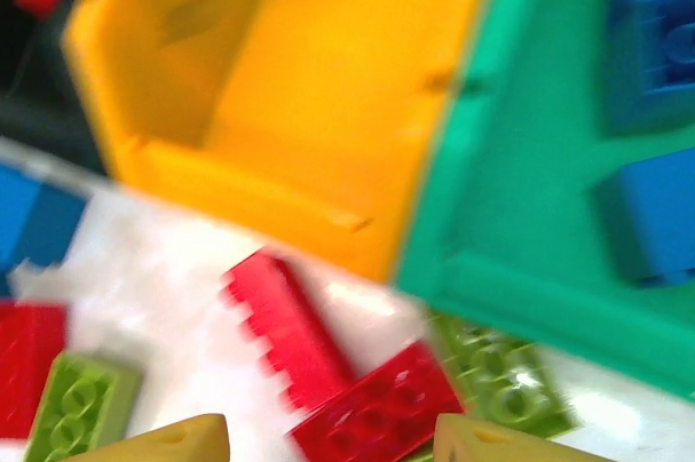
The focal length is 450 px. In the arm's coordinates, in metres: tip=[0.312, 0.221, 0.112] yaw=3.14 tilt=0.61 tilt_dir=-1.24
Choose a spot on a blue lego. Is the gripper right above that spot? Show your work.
Blue lego: at (647, 199)
Where the gripper would land: (377, 384)
Gap right in the picture ≈ 0.093 m
Gap up in the picture ≈ 0.063 m
Picture right, in the arm's axes = (cos(yaw), sin(yaw)) = (cos(3.14), sin(3.14)) = (-1.000, 0.002)
Picture up, in the arm's axes = (-sin(yaw), cos(yaw)) = (-0.002, -1.000)
Move = gap right × picture right + gap up × picture up = 0.093 × (-1.000, 0.002) + 0.063 × (-0.002, -1.000) = (-0.093, -0.063) m
Goal = tip + move = (0.312, 0.221) + (-0.093, -0.063) = (0.219, 0.158) m
Length of the move = √((-0.093)² + (-0.063)²) = 0.112 m
Lined up (within 0.02 m)? 0.112 ≥ 0.02, so no
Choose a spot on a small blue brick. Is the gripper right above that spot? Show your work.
Small blue brick: at (22, 218)
Where the gripper would land: (377, 384)
Gap right in the picture ≈ -0.156 m
Gap up in the picture ≈ 0.070 m
Picture right, in the arm's axes = (cos(yaw), sin(yaw)) = (cos(3.14), sin(3.14)) = (-1.000, 0.002)
Picture up, in the arm's axes = (-sin(yaw), cos(yaw)) = (-0.002, -1.000)
Move = gap right × picture right + gap up × picture up = -0.156 × (-1.000, 0.002) + 0.070 × (-0.002, -1.000) = (0.156, -0.070) m
Goal = tip + move = (0.312, 0.221) + (0.156, -0.070) = (0.468, 0.151) m
Length of the move = √(0.156² + (-0.070)²) = 0.171 m
Lined up (within 0.02 m)? 0.171 ≥ 0.02, so no
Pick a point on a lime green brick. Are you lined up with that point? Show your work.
Lime green brick: at (91, 392)
Where the gripper would land: (377, 384)
Gap right in the picture ≈ -0.130 m
Gap up in the picture ≈ -0.008 m
Picture right, in the arm's axes = (cos(yaw), sin(yaw)) = (cos(3.14), sin(3.14)) = (-1.000, 0.002)
Picture up, in the arm's axes = (-sin(yaw), cos(yaw)) = (-0.002, -1.000)
Move = gap right × picture right + gap up × picture up = -0.130 × (-1.000, 0.002) + (-0.008) × (-0.002, -1.000) = (0.130, 0.008) m
Goal = tip + move = (0.312, 0.221) + (0.130, 0.008) = (0.442, 0.229) m
Length of the move = √(0.130² + 0.008²) = 0.130 m
Lined up (within 0.02 m)? 0.130 ≥ 0.02, so no
